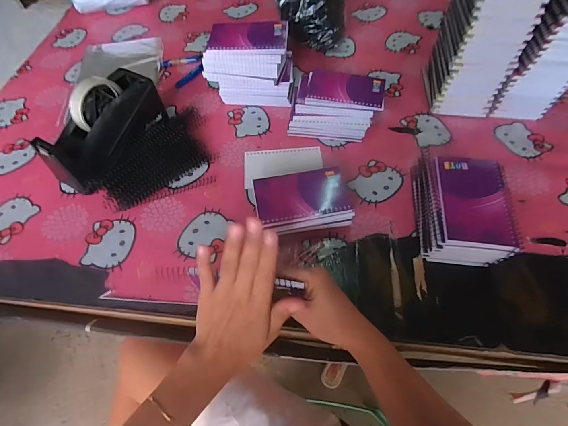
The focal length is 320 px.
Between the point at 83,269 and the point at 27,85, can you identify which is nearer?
the point at 83,269

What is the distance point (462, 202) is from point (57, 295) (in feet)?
1.808

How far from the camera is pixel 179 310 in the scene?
0.423 metres

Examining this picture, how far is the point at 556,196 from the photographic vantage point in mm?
495

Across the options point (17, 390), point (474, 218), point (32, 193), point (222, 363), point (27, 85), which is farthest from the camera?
point (17, 390)

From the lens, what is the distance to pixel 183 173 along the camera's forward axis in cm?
54.1

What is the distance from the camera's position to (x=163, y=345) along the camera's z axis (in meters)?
0.449

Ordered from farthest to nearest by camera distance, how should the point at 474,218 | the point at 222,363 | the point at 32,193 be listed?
the point at 32,193 > the point at 474,218 > the point at 222,363

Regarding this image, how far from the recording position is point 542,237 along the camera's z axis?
0.459m

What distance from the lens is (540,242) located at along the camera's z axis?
1.483ft

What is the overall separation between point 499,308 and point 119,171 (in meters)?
0.575

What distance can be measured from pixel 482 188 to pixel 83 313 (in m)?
0.560

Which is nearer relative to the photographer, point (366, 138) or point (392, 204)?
point (392, 204)

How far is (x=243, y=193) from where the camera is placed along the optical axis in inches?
20.37

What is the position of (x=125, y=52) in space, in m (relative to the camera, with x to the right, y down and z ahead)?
(-0.366, -0.371, 0.743)

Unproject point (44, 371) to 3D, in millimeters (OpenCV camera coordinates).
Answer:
(-904, 596, 1215)

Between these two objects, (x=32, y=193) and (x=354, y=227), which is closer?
(x=354, y=227)

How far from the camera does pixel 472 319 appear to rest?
40.4cm

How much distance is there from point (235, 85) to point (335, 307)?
449mm

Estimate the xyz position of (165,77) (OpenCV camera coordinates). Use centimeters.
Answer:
(-25.1, -28.8, 68.5)

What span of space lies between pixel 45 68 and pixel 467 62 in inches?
34.44

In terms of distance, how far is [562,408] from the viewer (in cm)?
107.9

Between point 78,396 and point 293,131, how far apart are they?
1.310 metres
